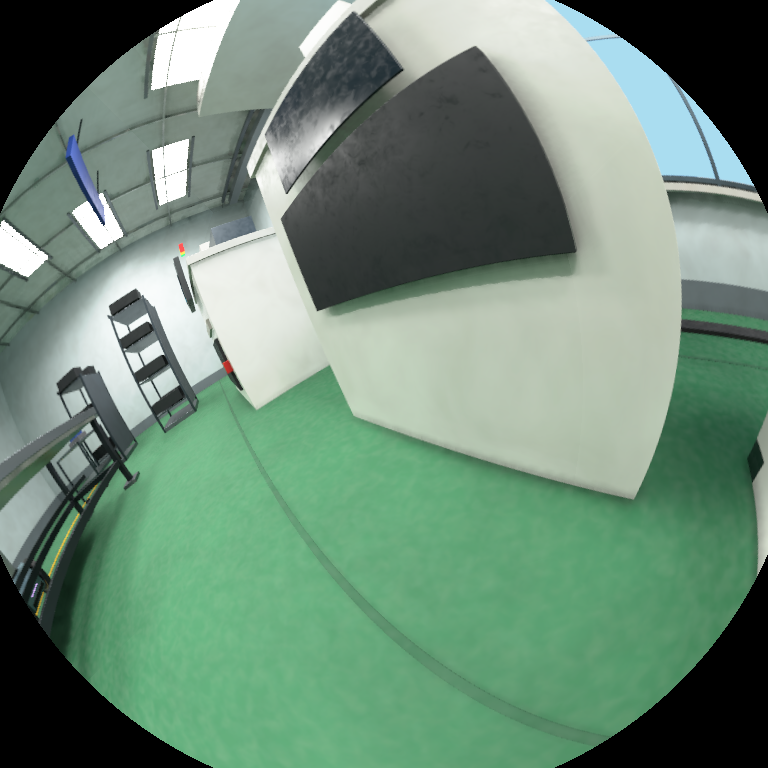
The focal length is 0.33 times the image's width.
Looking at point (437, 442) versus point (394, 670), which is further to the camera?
point (437, 442)

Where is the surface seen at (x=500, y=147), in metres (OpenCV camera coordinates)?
(0.176, -0.357, 0.233)

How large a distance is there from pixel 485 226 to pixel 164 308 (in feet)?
21.31

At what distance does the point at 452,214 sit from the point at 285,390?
203.1 cm

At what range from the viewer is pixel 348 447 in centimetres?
103.8

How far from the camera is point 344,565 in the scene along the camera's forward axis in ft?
1.76

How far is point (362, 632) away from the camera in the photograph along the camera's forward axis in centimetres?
35.5

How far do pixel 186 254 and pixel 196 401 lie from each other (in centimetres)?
372.5

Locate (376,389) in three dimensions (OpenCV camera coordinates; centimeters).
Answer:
(-2.9, 2.1, 96.2)

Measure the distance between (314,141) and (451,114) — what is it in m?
0.39

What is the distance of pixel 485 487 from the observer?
621mm

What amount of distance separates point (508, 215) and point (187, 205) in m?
6.69

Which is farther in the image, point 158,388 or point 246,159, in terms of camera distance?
point 158,388

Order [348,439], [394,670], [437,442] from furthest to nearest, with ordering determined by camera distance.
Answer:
1. [348,439]
2. [437,442]
3. [394,670]

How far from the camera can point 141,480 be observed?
146.9cm

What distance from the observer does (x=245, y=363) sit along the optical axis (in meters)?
1.86

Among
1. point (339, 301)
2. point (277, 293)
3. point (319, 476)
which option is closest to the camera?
point (339, 301)

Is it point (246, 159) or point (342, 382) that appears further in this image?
point (246, 159)

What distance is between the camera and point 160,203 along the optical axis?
266.9 centimetres

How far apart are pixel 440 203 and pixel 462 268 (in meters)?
0.13

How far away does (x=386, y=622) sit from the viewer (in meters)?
0.37

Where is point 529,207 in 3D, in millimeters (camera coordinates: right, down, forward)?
(217, -263, 269)

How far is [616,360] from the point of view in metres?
0.31
